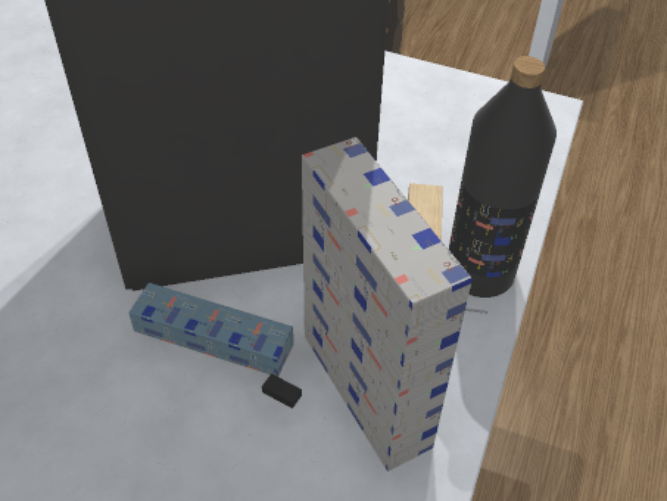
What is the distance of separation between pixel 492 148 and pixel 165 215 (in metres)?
0.36

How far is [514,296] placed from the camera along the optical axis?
976 mm

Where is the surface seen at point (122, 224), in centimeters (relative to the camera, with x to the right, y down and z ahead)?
(-22.9, -2.8, 88.7)

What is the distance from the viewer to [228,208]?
0.90 metres

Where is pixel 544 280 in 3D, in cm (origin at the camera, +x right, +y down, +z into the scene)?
(49.0, 7.0, 185.7)

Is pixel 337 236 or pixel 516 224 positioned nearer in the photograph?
pixel 337 236

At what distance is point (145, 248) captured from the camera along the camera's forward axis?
36.32 inches

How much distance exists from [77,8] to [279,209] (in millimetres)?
325

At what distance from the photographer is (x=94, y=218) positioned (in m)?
1.05

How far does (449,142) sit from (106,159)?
1.737ft

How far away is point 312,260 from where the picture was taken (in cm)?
80.0

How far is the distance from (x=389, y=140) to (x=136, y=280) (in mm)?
419

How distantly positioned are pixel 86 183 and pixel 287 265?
0.31 metres

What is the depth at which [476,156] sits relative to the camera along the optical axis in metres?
0.83

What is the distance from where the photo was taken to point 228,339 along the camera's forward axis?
2.903ft

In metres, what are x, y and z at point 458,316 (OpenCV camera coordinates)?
(0.104, 0.054, 0.663)

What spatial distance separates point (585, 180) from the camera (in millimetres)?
2080

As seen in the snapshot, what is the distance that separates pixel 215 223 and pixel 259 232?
5.5 centimetres

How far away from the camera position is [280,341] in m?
0.88
